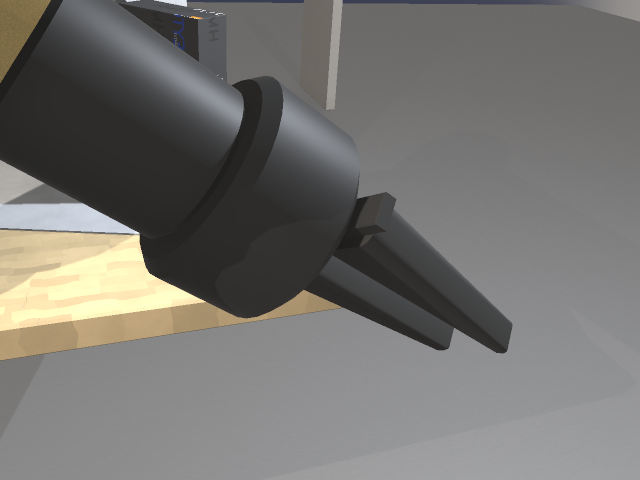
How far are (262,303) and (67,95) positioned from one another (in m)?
0.09

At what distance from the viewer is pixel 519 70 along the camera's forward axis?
369.1cm

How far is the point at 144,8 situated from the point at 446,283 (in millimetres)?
424

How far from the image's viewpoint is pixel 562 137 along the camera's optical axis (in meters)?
2.70

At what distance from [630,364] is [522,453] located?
1.345 feet

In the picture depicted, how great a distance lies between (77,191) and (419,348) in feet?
4.14

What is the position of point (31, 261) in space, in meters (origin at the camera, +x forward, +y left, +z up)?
(0.505, 0.226, -0.017)

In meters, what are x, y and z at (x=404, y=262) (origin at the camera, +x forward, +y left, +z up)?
(0.236, -0.031, -0.008)

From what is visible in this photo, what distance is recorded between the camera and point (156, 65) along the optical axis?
193mm

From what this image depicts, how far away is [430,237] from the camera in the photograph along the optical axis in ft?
6.08

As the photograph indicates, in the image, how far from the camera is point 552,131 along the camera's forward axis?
276.3cm

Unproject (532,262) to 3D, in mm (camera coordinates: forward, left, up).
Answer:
(1763, -581, -62)

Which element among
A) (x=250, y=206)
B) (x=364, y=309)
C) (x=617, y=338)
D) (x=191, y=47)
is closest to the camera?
(x=250, y=206)

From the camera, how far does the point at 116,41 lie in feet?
0.61

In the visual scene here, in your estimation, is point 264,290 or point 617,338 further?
point 617,338

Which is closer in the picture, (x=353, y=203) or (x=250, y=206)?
(x=250, y=206)

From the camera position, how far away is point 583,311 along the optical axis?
5.146 feet

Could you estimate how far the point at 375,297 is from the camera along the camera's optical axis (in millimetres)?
298

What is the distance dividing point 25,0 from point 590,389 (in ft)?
4.49

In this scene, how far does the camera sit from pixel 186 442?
1.13 metres

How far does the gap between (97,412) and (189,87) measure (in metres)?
1.11

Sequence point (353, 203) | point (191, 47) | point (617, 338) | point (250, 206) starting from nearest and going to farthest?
point (250, 206) < point (353, 203) < point (191, 47) < point (617, 338)
